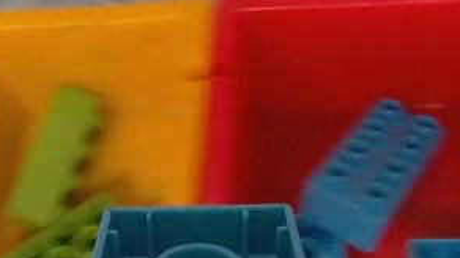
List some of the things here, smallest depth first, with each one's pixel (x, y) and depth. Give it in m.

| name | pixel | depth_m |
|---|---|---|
| blue toy brick | [359, 187] | 0.230 |
| green toy brick | [38, 195] | 0.266 |

